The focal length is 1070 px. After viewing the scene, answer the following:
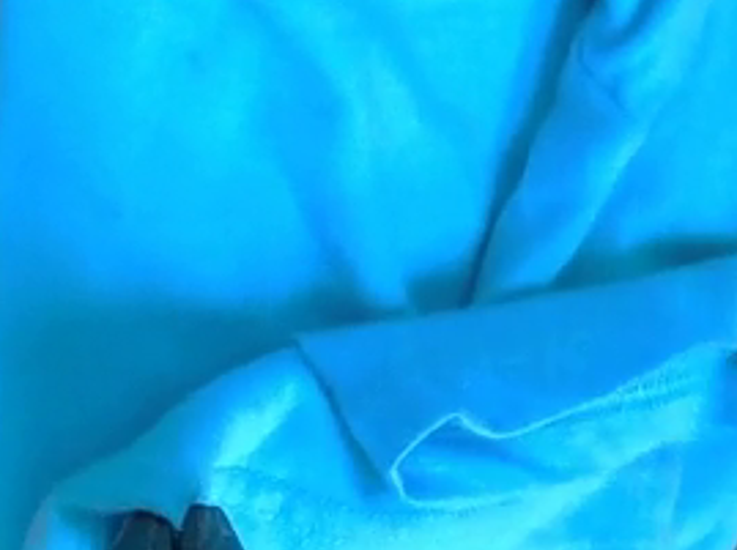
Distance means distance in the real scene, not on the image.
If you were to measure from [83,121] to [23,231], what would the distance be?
0.77 inches

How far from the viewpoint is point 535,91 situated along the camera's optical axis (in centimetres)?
21.3

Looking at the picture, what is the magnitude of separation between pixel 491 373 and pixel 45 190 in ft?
0.285

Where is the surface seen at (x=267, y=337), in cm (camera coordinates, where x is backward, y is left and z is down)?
(-19.5, 1.9, 1.1)

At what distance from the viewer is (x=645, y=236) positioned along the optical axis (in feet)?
0.744

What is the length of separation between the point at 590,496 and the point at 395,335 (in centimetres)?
6.5

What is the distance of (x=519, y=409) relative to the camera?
0.652 feet

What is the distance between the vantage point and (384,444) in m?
0.192

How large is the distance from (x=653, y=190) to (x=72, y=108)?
0.117 metres

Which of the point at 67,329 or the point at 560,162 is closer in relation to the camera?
the point at 67,329

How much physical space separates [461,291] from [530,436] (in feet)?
0.104

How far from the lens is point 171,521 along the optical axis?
0.133m

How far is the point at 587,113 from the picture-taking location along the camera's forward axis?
211 mm

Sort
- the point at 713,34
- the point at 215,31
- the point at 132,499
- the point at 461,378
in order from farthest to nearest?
the point at 713,34 → the point at 461,378 → the point at 215,31 → the point at 132,499

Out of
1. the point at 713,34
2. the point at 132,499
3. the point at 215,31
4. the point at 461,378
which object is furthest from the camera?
the point at 713,34

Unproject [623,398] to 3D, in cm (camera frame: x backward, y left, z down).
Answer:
(-21.4, -4.8, 2.4)

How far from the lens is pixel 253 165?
0.186 m

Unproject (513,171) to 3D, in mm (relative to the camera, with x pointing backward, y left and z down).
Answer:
(-216, -27, -20)

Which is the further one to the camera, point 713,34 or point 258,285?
point 713,34

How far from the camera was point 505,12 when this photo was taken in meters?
0.203

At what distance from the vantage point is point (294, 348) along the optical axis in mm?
193

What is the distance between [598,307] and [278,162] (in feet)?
0.225

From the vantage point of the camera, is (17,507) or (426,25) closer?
(17,507)
